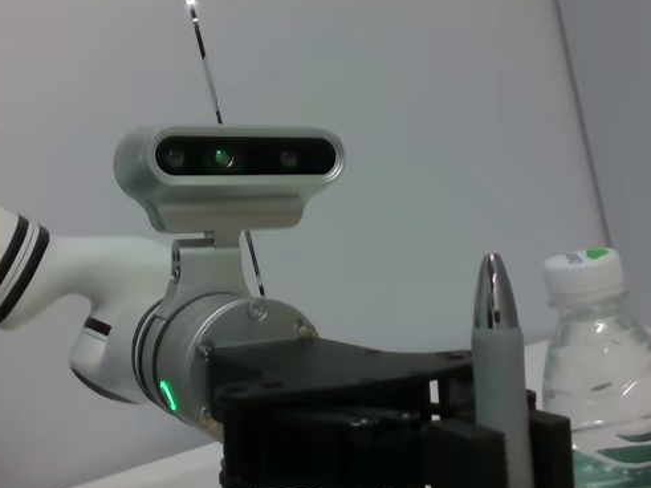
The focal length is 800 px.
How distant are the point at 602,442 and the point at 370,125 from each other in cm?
49.8

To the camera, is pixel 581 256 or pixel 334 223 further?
pixel 334 223

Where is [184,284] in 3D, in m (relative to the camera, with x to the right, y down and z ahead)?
(-0.058, 0.017, 0.332)

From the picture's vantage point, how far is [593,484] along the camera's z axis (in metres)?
0.35

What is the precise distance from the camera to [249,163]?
312 mm

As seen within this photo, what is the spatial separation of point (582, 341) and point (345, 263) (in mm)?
471

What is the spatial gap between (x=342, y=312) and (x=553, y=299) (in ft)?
1.56

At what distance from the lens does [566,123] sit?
0.82m

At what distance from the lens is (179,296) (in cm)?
33.1

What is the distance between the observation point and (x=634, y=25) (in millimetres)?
699

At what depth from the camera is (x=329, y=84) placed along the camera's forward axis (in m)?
0.78

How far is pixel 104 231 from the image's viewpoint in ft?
2.45

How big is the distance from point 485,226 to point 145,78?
368 millimetres

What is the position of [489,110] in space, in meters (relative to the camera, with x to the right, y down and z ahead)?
(0.165, -0.134, 0.809)

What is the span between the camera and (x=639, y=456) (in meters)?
0.34

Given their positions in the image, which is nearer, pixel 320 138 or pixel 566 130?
pixel 320 138

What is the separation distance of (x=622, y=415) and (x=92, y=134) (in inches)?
21.58

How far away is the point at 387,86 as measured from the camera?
79.2 centimetres

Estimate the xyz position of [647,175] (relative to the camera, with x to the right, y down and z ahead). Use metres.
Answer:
(0.293, -0.063, 0.742)

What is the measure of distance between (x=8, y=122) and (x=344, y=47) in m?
0.32

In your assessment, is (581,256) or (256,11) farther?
(256,11)
